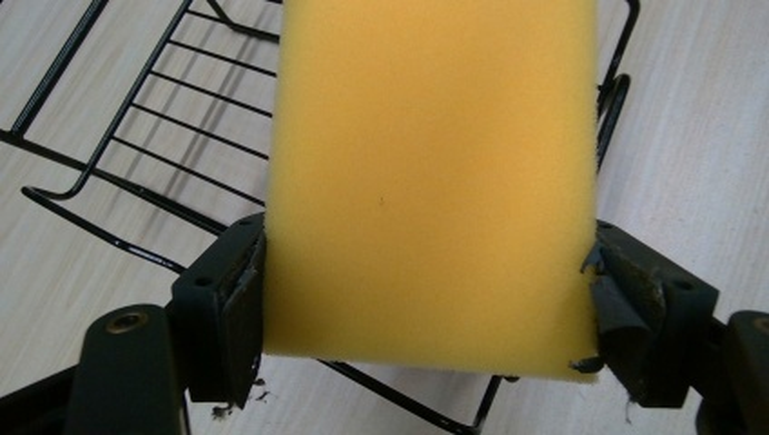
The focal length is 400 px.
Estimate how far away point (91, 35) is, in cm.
24.5
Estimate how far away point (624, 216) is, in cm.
16.3
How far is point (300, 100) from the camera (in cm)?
8.5
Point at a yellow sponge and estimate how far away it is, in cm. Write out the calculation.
Location: (430, 203)
Edges: (269, 187), (592, 189)
Size in pixels = sqrt((592 - 269)^2 + (189 - 187)^2) = 323 px
Physical size: about 6.9 cm
Depth = focal length * physical size / size in pixels = 400 * 6.9 / 323 = 8.5 cm
